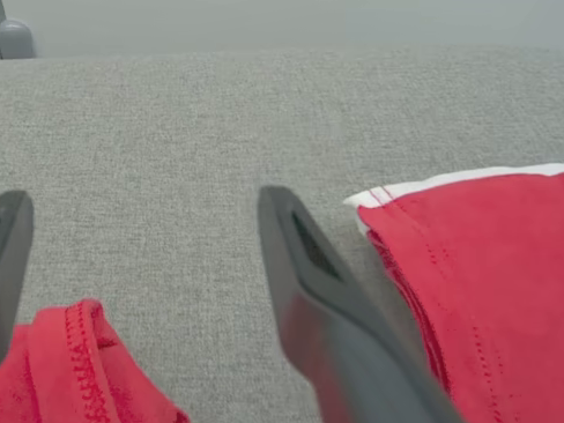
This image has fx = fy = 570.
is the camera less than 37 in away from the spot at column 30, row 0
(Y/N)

Y

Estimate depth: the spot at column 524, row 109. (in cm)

36.6 cm

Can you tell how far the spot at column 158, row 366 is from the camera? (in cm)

21.5 cm

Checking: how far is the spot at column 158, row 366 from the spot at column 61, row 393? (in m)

0.066 m

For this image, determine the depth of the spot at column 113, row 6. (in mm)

608 mm

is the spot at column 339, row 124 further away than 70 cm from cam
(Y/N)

N

